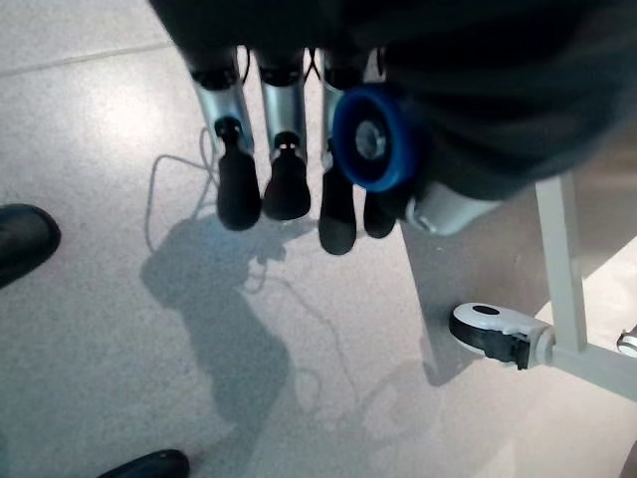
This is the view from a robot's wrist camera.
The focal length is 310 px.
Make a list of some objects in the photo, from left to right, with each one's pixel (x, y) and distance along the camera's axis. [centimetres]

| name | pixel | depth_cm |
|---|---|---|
| black shoe | [29, 236] | 30.3 |
| white metal wheeled frame | [564, 345] | 44.5 |

